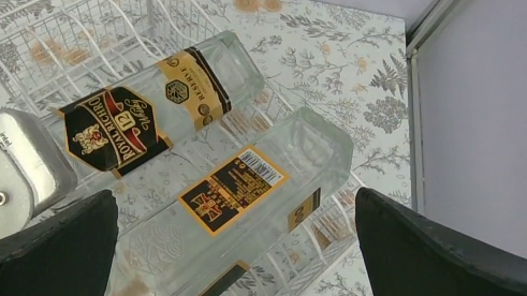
* **more distant of the brown label near column 217, row 201 / the rack near column 69, row 44:** the rack
* **the brown label near column 217, row 201 end-to-end length:** 7.1 cm
